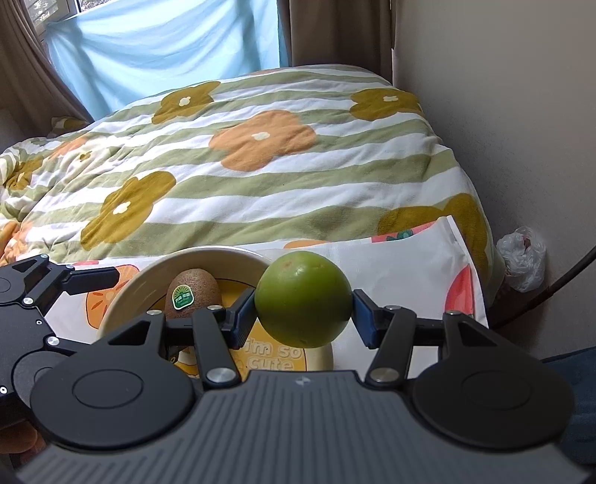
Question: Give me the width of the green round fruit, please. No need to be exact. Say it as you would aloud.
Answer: five centimetres

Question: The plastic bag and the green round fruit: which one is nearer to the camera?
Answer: the green round fruit

